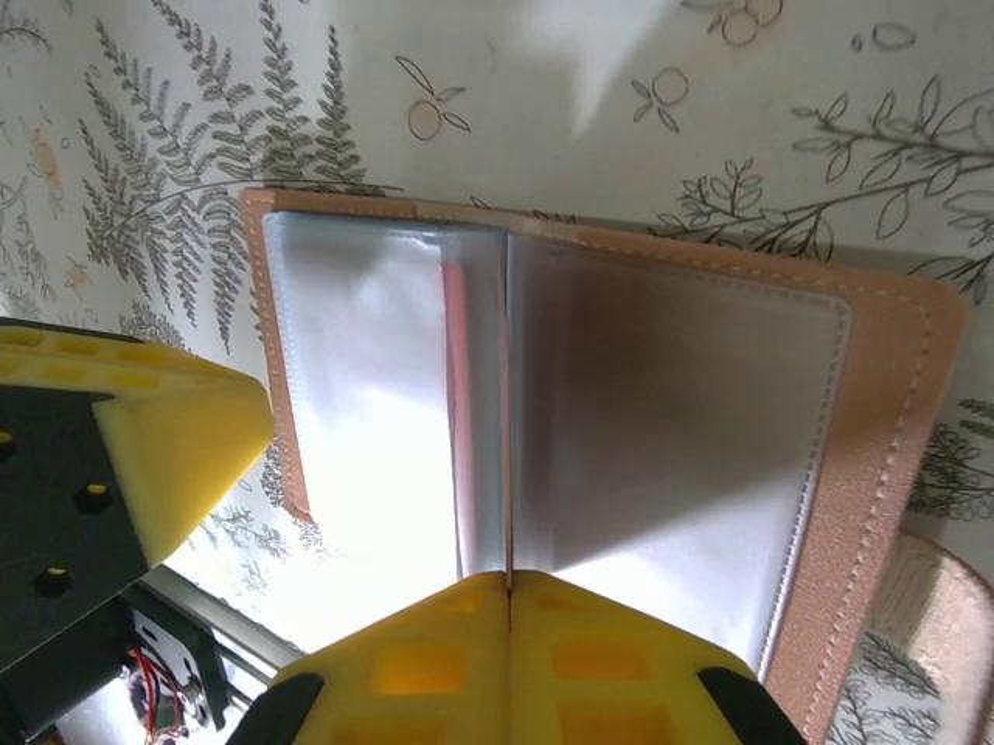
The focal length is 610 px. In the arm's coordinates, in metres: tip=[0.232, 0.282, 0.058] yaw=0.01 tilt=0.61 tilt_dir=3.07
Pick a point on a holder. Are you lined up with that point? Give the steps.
Holder: at (886, 450)
Spot straight below the gripper: (619, 482)
Gap right in the image ≈ 0.044 m
Gap up in the image ≈ 0.020 m
Image right, in the arm's axes = (cos(yaw), sin(yaw)) = (cos(0.01), sin(0.01)) = (1.000, 0.010)
Image up, in the arm's axes = (-sin(yaw), cos(yaw)) = (-0.010, 1.000)
Move = gap right * image right + gap up * image up = 0.044 * (1.000, 0.010) + 0.020 * (-0.010, 1.000) = (0.044, 0.020) m
Target = tip + move = (0.232, 0.282) + (0.044, 0.020) = (0.276, 0.302) m
Distance to move = sqrt(0.044^2 + 0.020^2) = 0.048 m
Lined up (within 0.02 m)? 0.048 >= 0.02, so no
